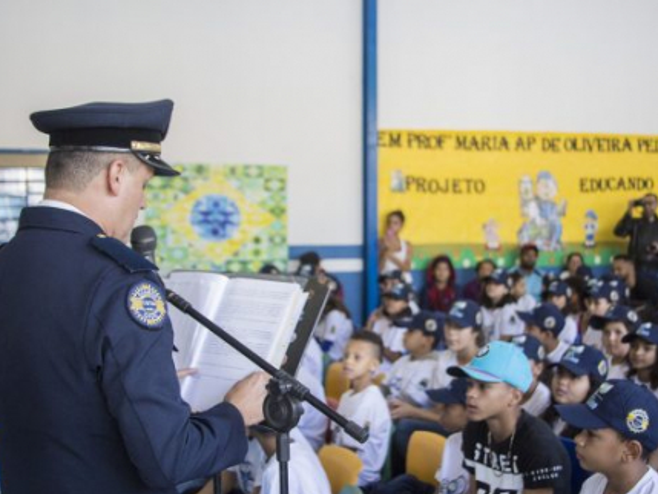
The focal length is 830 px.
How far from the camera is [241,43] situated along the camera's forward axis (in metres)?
8.71

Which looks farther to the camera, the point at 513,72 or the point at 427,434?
the point at 513,72

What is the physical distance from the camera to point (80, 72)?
844 cm

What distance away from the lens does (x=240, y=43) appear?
871cm

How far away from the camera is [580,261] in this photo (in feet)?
29.9

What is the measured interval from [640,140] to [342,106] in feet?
11.9

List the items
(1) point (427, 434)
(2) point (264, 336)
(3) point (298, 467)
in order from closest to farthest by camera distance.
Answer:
(2) point (264, 336) → (3) point (298, 467) → (1) point (427, 434)

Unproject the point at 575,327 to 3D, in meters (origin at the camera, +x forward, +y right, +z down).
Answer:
(6.01, 1.81, 0.59)

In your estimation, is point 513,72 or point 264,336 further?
point 513,72

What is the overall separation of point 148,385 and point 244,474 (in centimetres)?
213

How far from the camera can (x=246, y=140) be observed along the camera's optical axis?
874cm

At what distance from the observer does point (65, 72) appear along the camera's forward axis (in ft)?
27.6

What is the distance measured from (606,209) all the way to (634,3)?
8.10ft

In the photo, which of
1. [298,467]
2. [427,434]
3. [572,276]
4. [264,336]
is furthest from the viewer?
[572,276]

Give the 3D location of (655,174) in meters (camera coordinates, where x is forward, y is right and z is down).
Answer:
(9.72, 3.88, -0.87)

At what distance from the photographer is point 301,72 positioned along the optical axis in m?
8.85

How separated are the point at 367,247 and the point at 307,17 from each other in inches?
98.9

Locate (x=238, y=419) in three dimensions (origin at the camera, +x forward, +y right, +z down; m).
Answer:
(1.57, -0.17, 0.32)

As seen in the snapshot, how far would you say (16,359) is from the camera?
58.3 inches

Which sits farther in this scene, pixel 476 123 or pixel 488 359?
pixel 476 123

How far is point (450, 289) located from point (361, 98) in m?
2.25

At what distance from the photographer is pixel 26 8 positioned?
8.35 metres

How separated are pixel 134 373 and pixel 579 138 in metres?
8.87
